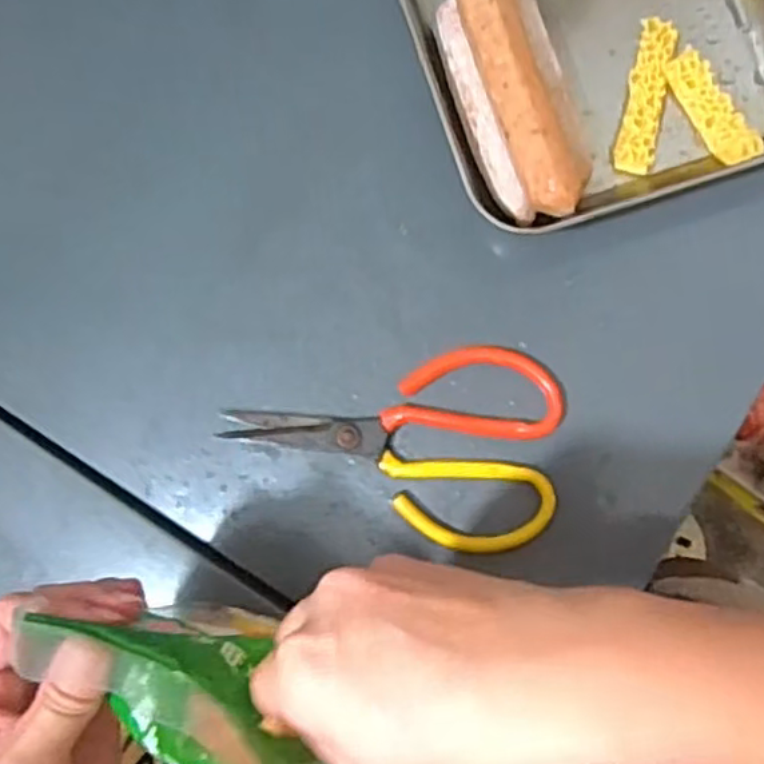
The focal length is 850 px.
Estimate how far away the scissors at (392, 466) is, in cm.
44.1
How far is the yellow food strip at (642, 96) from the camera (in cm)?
45.3
